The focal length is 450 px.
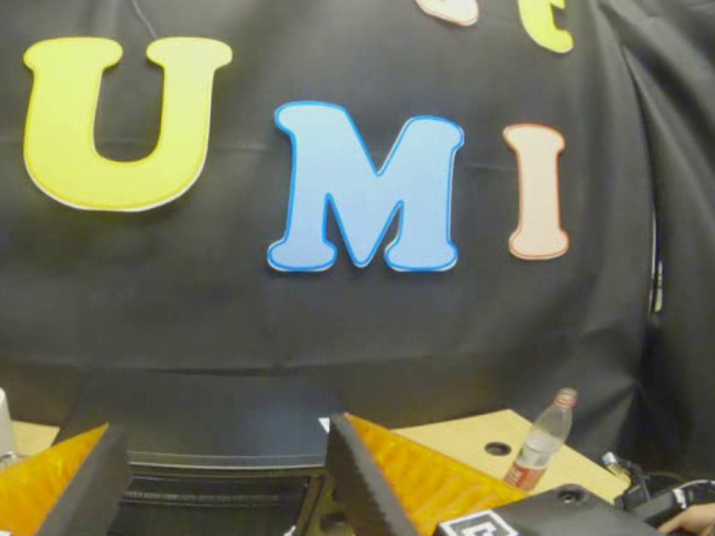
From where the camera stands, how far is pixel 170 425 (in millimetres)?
432

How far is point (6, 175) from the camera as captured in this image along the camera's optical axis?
52.0 centimetres

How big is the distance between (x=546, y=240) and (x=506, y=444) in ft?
1.587

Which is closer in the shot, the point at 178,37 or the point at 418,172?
the point at 178,37

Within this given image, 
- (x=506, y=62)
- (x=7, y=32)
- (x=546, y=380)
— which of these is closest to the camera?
(x=7, y=32)

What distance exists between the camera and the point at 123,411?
0.438 meters

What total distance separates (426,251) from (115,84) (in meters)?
0.643

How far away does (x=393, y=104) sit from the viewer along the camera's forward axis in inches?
30.12

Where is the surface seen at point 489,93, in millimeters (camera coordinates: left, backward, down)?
(-306, -842, -397)

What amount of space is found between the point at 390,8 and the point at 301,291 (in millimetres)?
642

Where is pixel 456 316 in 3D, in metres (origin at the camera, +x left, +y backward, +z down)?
(-0.203, -0.866, 0.109)

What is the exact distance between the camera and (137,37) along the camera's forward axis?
1.905ft

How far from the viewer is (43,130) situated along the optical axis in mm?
532

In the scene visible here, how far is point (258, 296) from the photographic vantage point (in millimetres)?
724

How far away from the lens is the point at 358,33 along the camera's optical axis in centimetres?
71.9

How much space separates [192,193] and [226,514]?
1.801 feet

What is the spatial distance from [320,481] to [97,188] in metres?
0.570

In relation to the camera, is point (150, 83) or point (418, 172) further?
point (418, 172)

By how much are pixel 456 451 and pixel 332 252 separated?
48.7 centimetres

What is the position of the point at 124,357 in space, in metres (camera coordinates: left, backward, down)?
(0.379, -0.652, 0.181)

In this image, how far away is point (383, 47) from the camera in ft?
2.434

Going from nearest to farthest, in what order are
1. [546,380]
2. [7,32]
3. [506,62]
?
[7,32], [506,62], [546,380]

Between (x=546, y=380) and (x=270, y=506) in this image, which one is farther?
(x=546, y=380)
